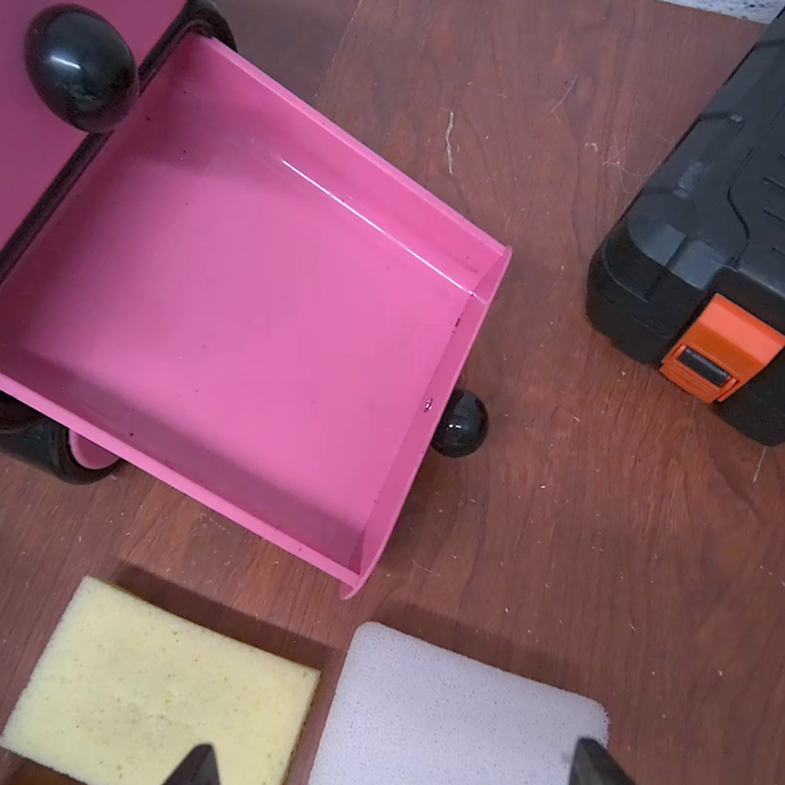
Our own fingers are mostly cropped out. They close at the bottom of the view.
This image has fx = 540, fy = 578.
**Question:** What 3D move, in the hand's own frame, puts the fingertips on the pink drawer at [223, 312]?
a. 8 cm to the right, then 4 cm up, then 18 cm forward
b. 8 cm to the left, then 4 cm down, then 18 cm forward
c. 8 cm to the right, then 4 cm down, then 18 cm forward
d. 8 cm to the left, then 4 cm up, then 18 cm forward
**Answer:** d

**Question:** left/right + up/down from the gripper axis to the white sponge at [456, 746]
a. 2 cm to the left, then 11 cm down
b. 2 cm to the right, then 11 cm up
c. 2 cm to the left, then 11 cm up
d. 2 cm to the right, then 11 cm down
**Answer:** d

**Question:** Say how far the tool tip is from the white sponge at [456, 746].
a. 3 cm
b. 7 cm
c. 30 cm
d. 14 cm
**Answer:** d

